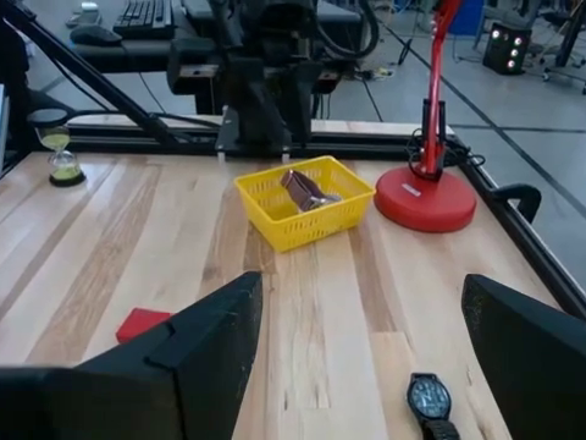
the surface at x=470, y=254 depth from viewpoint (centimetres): 49.4
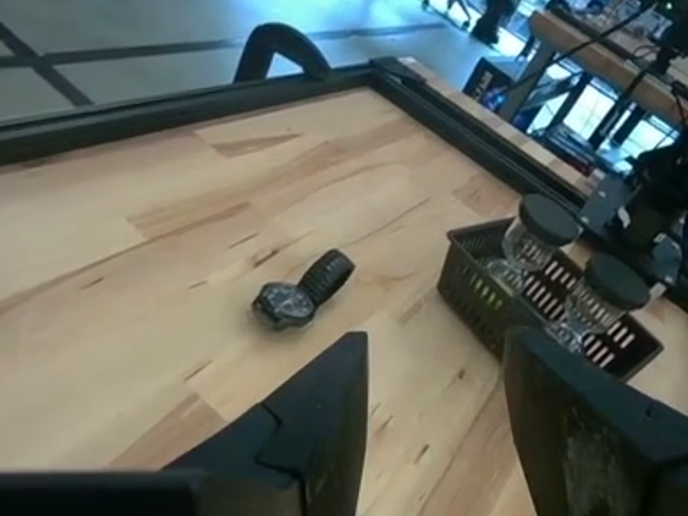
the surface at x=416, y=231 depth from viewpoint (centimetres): 50.1
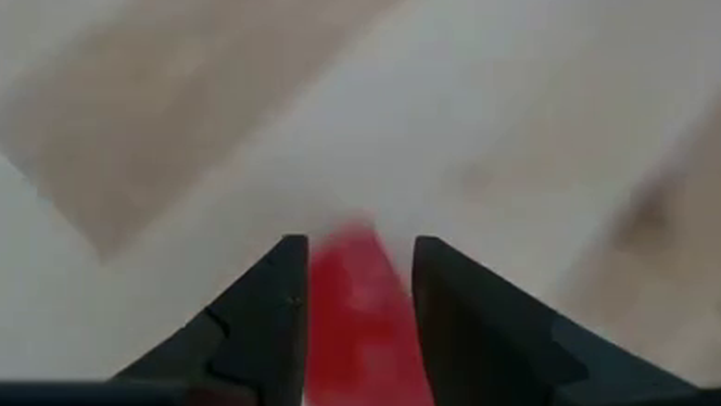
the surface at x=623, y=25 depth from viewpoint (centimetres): 18.5
